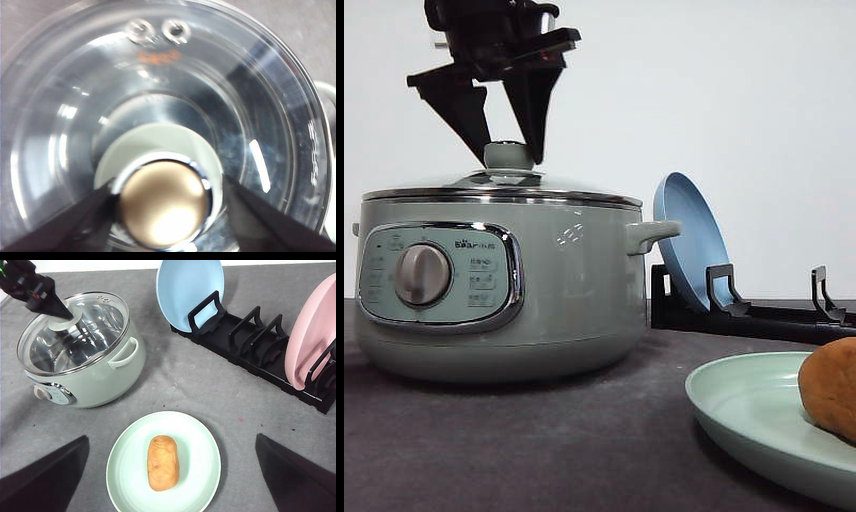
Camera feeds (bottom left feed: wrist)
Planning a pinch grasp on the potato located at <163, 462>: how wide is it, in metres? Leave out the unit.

0.050

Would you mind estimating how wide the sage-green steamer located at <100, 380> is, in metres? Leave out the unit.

0.226

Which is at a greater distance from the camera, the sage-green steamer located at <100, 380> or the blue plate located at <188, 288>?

blue plate

